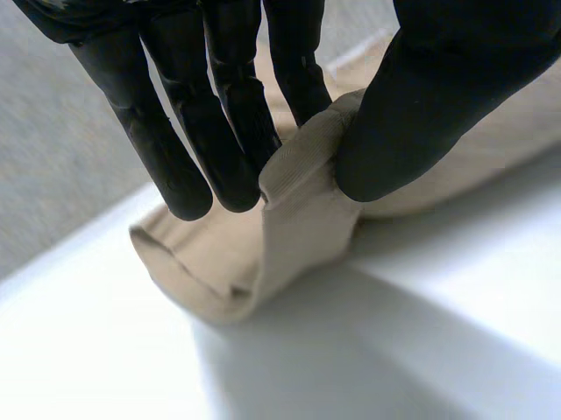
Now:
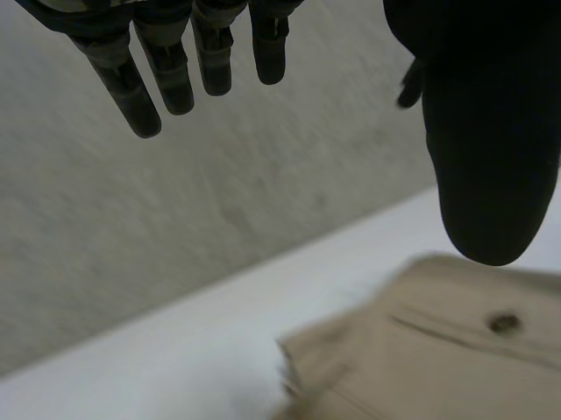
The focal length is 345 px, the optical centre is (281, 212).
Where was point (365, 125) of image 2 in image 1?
out of view
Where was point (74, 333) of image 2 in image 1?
[76, 217]
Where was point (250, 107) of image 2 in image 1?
out of view
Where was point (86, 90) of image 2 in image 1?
out of view
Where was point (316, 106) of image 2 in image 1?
out of view
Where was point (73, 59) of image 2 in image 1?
out of view
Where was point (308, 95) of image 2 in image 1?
out of view
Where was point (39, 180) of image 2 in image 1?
out of view
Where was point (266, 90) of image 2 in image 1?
out of view
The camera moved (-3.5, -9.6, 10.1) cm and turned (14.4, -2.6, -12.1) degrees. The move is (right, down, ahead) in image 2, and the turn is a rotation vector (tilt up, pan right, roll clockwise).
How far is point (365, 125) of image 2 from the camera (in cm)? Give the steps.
Same point in image 1: out of view, so can't triangulate
Depth by eye ≈ 73.4 cm
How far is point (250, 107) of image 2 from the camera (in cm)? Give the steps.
Same point in image 1: out of view, so can't triangulate
Depth by eye ≈ 62.2 cm
